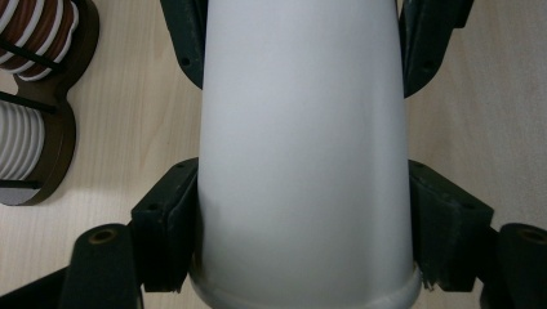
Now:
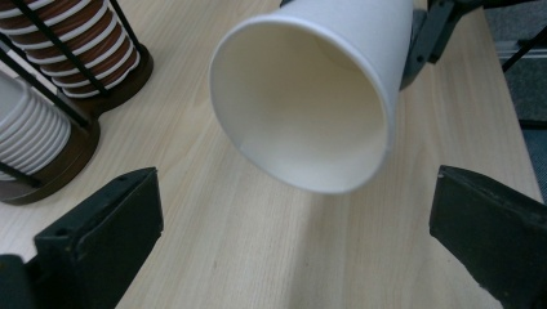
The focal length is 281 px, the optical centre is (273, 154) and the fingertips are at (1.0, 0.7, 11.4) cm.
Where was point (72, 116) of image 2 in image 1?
[36, 107]
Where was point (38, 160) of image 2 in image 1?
[25, 162]
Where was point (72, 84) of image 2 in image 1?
[20, 67]
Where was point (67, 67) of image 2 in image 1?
[1, 52]
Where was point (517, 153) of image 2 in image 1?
out of view
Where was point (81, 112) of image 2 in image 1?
[45, 98]
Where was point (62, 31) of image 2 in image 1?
out of view
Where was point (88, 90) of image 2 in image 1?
[40, 70]
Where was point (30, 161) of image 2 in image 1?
[18, 167]
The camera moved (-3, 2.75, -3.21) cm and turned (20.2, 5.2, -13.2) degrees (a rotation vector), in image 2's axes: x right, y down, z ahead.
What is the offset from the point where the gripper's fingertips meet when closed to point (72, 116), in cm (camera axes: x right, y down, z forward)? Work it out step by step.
In image 1: (36, 107)
Lens distortion: small
Without the rotation = (36, 107) rotated by (-20.2, -5.2, 13.2) degrees = (4, 147)
Shift in x = 4 − 72 = -68 px
Pixels from centre = 4 − 273 = -269 px
Depth = (focal length × move right − pixels from centre × move ahead) / shift = (281 × (-3) − (-269) × (-3.21)) / (-68) = (-843 − 863.49) / (-68) = -1706.49 / (-68) = 25.1 cm
Right of the camera ≈ -18.1 cm
Down from the camera ≈ -3.5 cm
From the fingertips = (right, down, depth) − fingertips = (-18.1, -3.5, 25.1) − (1.0, 0.7, 11.4) = (-19.1, -4.2, 13.7) cm
Is that point where the fingertips would close? no
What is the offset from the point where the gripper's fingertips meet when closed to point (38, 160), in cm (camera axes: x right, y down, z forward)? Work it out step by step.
In image 1: (25, 162)
Lens distortion: small
Without the rotation = (25, 162) rotated by (-20.2, -5.2, 13.2) degrees = (-42, 201)
Shift in x = -42 − 38 = -80 px
Pixels from centre = -42 − 273 = -315 px
Depth = (focal length × move right − pixels from centre × move ahead) / shift = (281 × (-3) − (-315) × (-3.21)) / (-80) = (-843 − 1011.15) / (-80) = -1854.15 / (-80) = 23.2 cm
Right of the camera ≈ -19.7 cm
Down from the camera ≈ 0.4 cm
From the fingertips = (right, down, depth) − fingertips = (-19.7, 0.4, 23.2) − (1.0, 0.7, 11.4) = (-20.7, -0.3, 11.8) cm
Is that point where the fingertips would close? no
